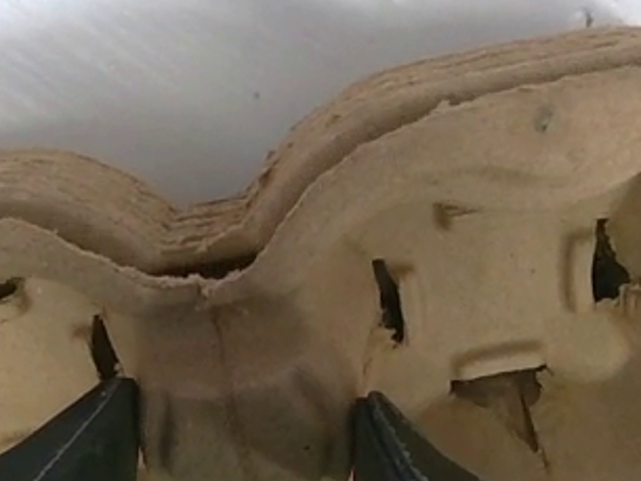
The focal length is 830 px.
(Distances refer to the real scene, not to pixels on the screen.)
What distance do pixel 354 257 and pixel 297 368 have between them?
3.5 cm

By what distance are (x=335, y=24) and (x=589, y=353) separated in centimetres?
9.0

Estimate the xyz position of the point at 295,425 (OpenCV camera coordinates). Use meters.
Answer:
(-0.004, 0.030, 0.133)

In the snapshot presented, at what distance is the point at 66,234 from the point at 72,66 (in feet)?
0.244

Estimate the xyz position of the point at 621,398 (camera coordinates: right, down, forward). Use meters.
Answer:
(0.062, 0.033, 0.173)

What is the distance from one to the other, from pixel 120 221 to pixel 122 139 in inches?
2.54

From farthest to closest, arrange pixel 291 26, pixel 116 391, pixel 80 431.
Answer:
pixel 291 26
pixel 116 391
pixel 80 431

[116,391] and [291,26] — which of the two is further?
[291,26]

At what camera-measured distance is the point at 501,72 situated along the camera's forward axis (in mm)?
134

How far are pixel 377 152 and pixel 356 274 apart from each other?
0.131 feet

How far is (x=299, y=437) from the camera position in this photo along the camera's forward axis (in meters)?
0.134

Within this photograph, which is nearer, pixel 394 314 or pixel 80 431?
pixel 80 431

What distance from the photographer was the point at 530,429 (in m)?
0.181

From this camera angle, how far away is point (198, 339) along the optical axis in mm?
131

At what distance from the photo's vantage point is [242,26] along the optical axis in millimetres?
187

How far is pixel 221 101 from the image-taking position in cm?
19.4

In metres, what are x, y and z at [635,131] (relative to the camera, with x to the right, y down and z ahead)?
(0.045, -0.016, 0.124)

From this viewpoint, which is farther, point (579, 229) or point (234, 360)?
point (579, 229)

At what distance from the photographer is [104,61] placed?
0.189 meters

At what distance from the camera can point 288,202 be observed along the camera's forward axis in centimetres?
13.8

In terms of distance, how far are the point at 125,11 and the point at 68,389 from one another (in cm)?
8.4

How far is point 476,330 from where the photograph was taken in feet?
0.580

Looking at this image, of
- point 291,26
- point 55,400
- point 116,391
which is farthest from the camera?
point 291,26
